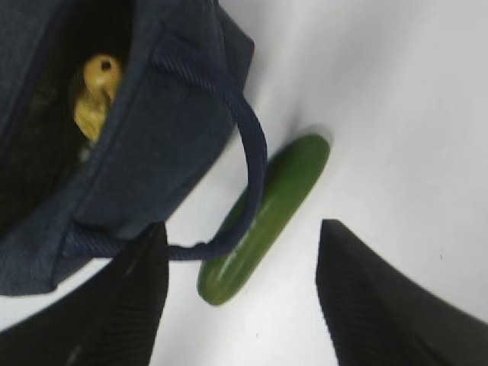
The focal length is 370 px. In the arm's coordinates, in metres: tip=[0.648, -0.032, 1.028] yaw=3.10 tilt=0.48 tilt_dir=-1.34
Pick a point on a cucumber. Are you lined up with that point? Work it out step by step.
Cucumber: pixel (268, 216)
Where the gripper would land: (271, 206)
Error right in the image ≈ -0.003 m
Error up in the image ≈ -0.009 m
Image right, in the arm's axes = (cos(yaw), sin(yaw)) = (cos(3.10), sin(3.10)) = (-0.999, 0.042)
Image up, in the arm's axes = (-sin(yaw), cos(yaw)) = (-0.042, -0.999)
Move = error right × image right + error up × image up = -0.003 × (-0.999, 0.042) + (-0.009) × (-0.042, -0.999) = (0.003, 0.009) m
New position = tip + move = (0.648, -0.032) + (0.003, 0.009) = (0.651, -0.023) m
Length of the move = √(0.003² + 0.009²) = 0.009 m
Lined up (within 0.02 m)? 0.009 < 0.02, so yes
